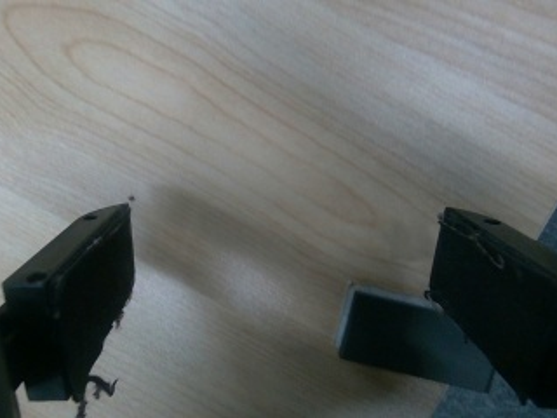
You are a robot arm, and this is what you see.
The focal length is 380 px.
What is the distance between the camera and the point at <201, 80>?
108 mm.

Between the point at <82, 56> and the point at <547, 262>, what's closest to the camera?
The point at <547, 262>.

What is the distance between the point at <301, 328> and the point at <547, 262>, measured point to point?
64 mm.

